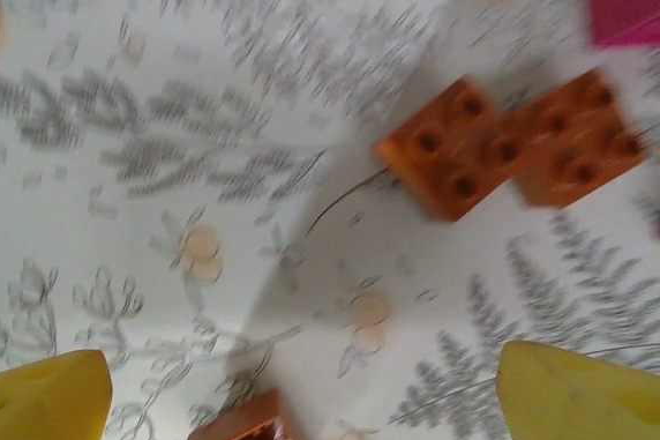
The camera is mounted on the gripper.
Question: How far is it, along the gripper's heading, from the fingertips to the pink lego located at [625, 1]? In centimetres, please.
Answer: 8.0 centimetres

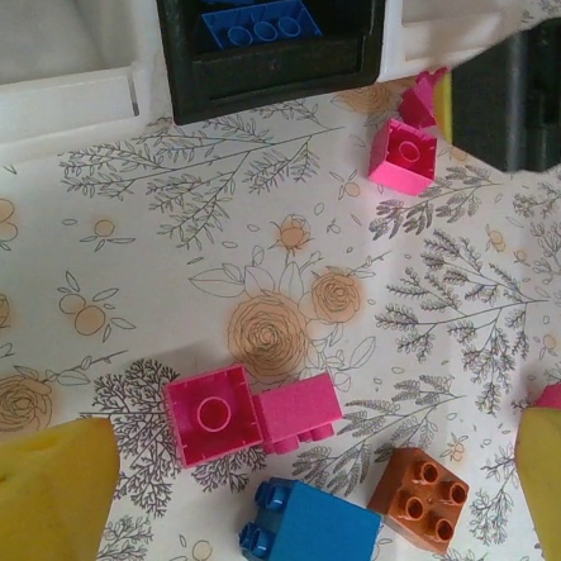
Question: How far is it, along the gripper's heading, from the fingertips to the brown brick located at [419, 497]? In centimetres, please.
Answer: 7.5 centimetres

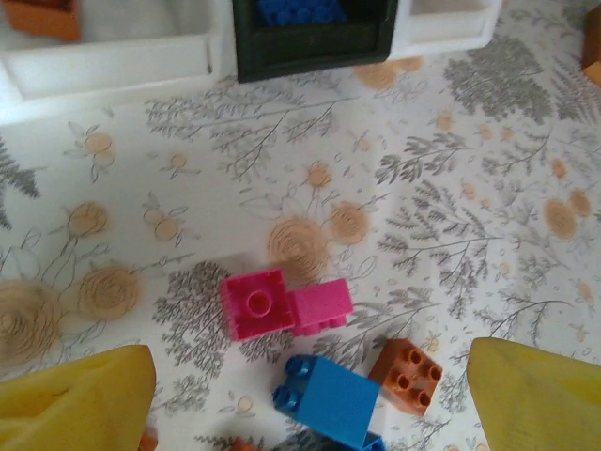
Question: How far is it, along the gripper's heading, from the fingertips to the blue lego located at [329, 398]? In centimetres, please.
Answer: 5.3 centimetres

